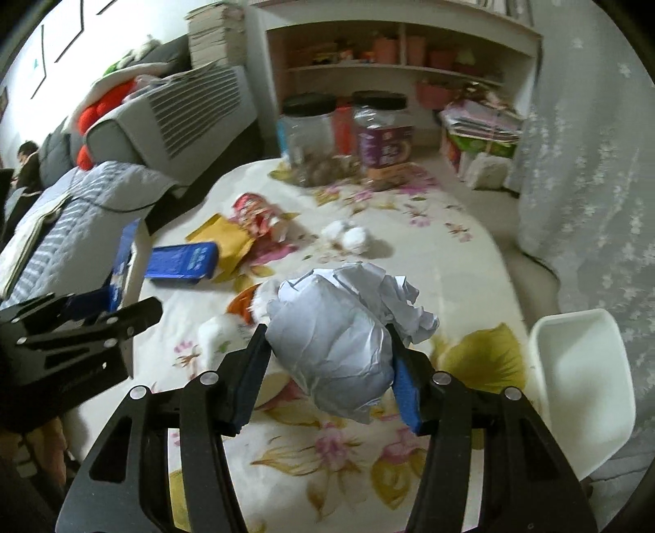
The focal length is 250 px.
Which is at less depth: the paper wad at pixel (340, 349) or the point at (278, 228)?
the paper wad at pixel (340, 349)
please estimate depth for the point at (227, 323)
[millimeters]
219 mm
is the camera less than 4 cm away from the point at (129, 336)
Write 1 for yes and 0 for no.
0
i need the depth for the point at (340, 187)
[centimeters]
43.3 cm
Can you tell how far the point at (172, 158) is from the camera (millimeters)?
559 mm
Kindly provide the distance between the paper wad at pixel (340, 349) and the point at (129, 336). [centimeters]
12.0 cm
